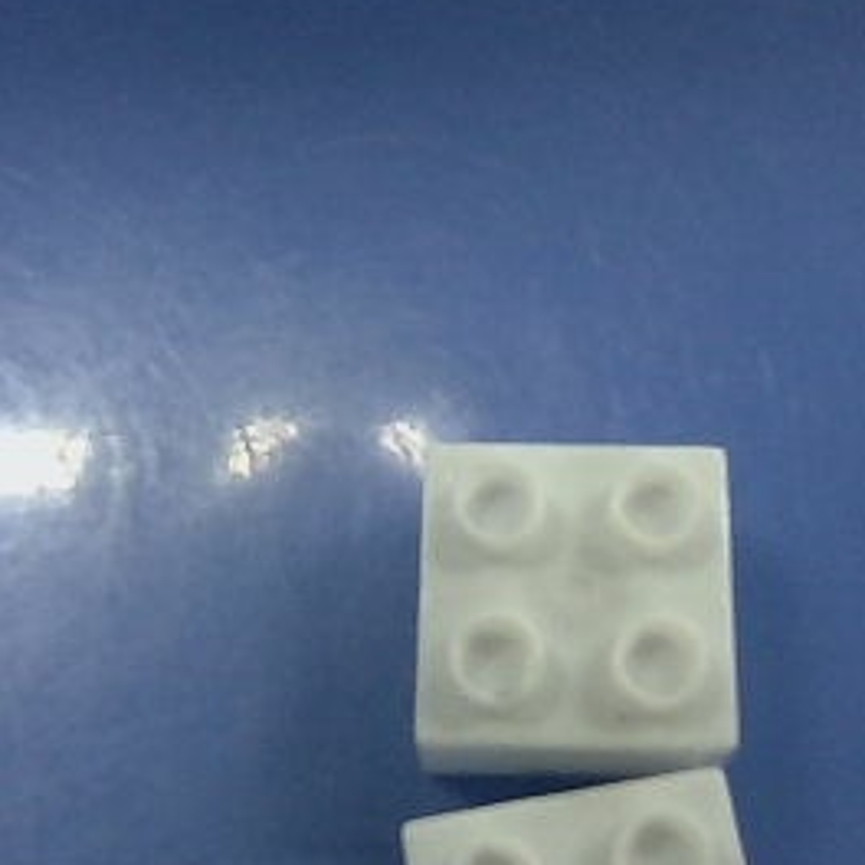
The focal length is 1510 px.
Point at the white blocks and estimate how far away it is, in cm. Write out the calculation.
Pixel: (581, 666)
Edges: (578, 447), (578, 771)
Size in the image = 771 - 447 = 324 px
True size ≈ 3.3 cm
Depth = focal length · true size / size in the image = 1510 · 3.3 / 324 = 15.4 cm
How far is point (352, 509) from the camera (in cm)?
17.8
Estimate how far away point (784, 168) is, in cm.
19.3
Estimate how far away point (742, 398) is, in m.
0.18
